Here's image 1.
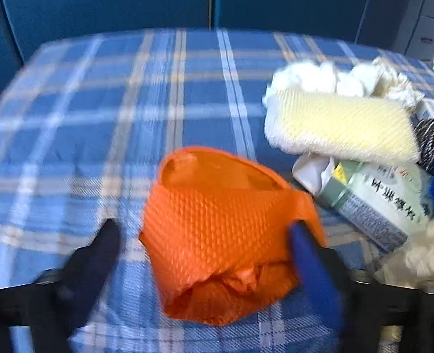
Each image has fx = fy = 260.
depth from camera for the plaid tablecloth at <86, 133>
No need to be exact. 18 cm
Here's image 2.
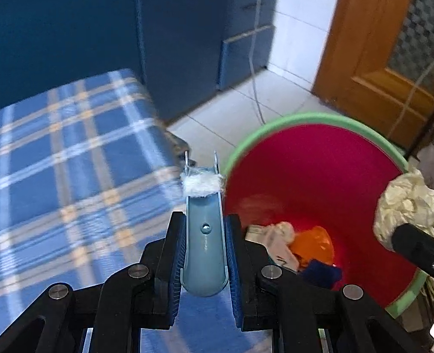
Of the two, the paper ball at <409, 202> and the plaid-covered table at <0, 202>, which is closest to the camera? The paper ball
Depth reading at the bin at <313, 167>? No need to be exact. 35 cm
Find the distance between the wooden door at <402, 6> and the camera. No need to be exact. 66 cm
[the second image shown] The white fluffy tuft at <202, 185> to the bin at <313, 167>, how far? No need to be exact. 27 cm
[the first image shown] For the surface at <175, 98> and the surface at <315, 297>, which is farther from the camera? The surface at <175, 98>
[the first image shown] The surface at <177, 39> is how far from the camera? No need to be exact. 27 cm
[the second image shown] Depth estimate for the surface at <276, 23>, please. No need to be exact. 113 cm
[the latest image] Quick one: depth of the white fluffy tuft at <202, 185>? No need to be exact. 13 cm
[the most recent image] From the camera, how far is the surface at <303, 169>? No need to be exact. 36 cm
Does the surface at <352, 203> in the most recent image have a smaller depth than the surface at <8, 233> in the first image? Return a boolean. False
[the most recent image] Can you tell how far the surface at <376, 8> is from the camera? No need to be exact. 73 cm
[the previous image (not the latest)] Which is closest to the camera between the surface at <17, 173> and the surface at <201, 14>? The surface at <17, 173>
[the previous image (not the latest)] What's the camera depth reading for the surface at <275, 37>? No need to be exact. 28 cm
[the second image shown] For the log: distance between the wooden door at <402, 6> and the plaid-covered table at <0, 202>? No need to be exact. 121 cm
